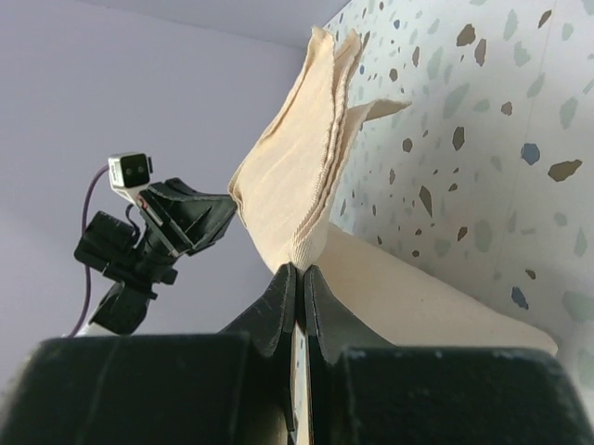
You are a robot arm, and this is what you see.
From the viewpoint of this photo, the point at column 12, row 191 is 28 in away.
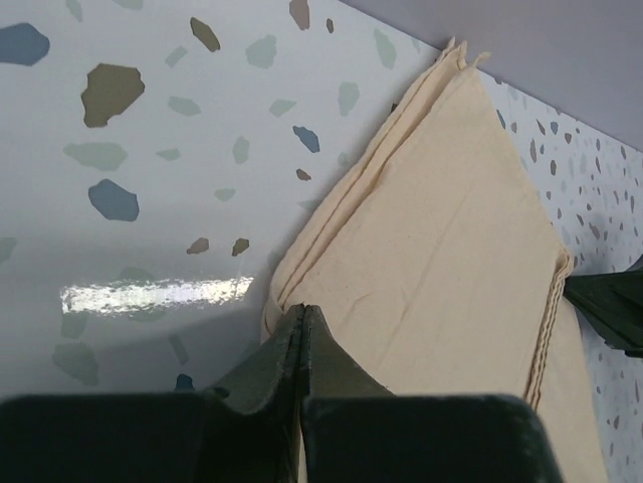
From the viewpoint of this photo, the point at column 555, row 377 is 12 in away.
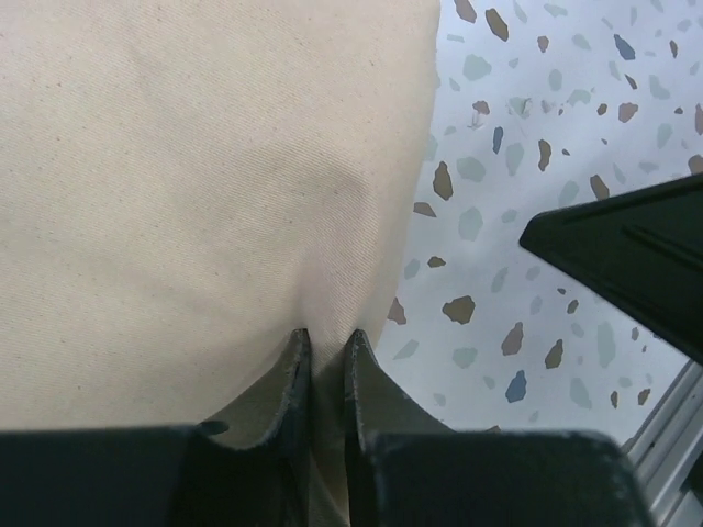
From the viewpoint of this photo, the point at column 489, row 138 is 10 in away.
